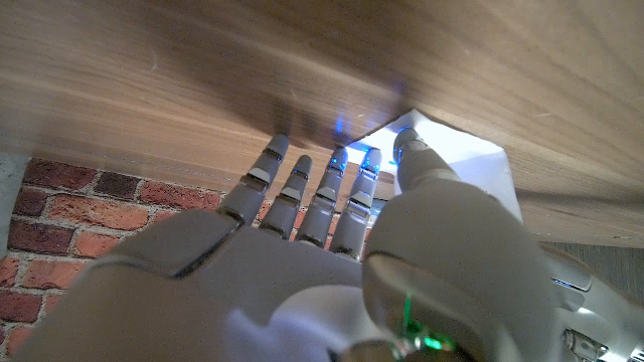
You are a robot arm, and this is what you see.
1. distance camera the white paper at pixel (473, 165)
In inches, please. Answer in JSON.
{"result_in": 6.0}
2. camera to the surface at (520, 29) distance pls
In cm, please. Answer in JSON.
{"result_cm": 6.9}
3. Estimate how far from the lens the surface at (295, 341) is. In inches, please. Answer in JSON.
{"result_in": 2.1}
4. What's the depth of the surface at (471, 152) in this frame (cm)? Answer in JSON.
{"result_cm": 14.5}
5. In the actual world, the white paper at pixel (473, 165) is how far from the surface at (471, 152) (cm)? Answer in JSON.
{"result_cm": 1.3}
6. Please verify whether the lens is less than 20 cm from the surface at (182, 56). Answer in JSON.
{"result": true}
